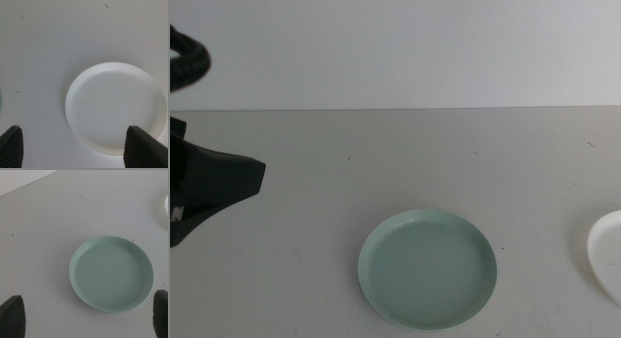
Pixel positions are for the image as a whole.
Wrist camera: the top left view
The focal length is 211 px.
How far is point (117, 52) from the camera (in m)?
0.467
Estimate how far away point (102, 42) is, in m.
0.482
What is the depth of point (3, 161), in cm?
8.8
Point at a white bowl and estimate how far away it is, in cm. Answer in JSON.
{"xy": [116, 107], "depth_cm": 41.5}
